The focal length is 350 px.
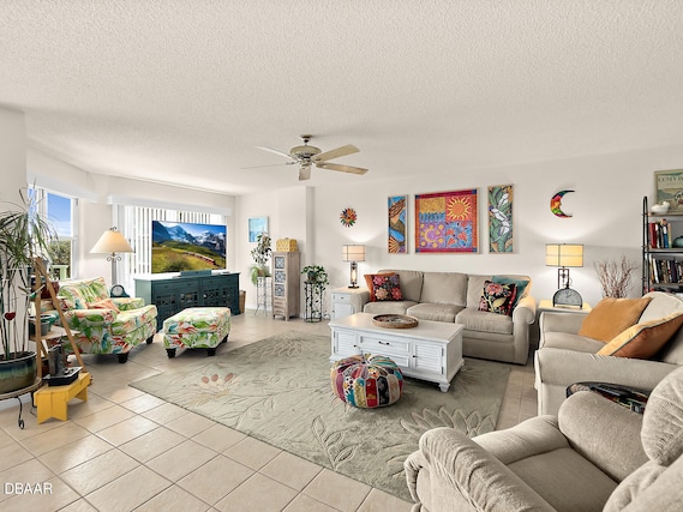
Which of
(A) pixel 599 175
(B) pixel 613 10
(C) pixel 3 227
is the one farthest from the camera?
(A) pixel 599 175

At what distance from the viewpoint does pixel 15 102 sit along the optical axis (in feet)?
8.49

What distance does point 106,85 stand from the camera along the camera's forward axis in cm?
234

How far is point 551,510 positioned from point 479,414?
187cm

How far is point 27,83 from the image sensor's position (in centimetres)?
230

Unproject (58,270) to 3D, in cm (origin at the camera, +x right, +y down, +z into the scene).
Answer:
(-331, 17, 401)

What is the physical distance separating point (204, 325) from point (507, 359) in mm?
3324

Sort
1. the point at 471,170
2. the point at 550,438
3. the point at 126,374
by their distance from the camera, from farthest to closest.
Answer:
the point at 471,170 → the point at 126,374 → the point at 550,438

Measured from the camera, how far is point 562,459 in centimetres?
127

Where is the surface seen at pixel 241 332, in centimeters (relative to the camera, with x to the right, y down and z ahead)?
(-146, 113, 507)

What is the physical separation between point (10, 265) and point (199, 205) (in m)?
4.07

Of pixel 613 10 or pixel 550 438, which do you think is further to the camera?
pixel 613 10

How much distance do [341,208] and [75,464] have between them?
476cm

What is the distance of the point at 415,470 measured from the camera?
4.47ft

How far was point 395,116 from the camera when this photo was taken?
2944 mm

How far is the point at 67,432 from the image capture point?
2.32 m

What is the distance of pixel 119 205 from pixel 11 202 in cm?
271

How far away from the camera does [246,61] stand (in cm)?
207

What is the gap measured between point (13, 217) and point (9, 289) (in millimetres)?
559

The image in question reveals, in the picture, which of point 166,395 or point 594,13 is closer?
point 594,13

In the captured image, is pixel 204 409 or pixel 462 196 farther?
pixel 462 196

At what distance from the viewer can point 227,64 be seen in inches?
82.3

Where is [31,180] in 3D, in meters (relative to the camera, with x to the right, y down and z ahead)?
(-3.34, -0.81, 3.70)
